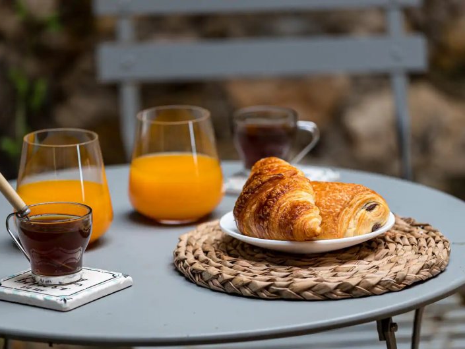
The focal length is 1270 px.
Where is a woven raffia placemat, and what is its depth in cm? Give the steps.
Position in the image: (312, 270)
Opposite edges: (175, 266), (446, 262)
Span in the image = √((446 - 175)² + (266 - 262)²) = 271 px
Physical span ≈ 23.9 cm
Distance from the camera = focal length · physical span / span in the image = 1270 · 23.9 / 271 = 112.0 cm
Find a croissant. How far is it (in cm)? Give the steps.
Position in the image: (277, 203)
Opposite edges: (248, 177), (314, 237)
Span in the image = √((314 - 248)² + (237 - 177)²) = 89 px
Physical span ≈ 8.1 cm
Distance from the camera = focal length · physical span / span in the image = 1270 · 8.1 / 89 = 115.6 cm
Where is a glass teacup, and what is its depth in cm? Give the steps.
Position in the image: (54, 240)
Opposite edges: (53, 202), (55, 284)
Span in the image = √((55 - 53)² + (284 - 202)²) = 82 px
Physical span ≈ 7.0 cm
Distance from the camera = focal length · physical span / span in the image = 1270 · 7.0 / 82 = 108.4 cm
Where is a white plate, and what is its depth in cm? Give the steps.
Position in the image: (300, 245)
Opposite edges: (222, 229), (390, 228)
Span in the image = √((390 - 222)² + (229 - 228)²) = 168 px
Physical span ≈ 14.9 cm
Distance from the camera = focal length · physical span / span in the image = 1270 · 14.9 / 168 = 112.6 cm
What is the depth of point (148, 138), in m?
1.289
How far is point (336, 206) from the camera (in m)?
1.139
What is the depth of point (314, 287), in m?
1.068
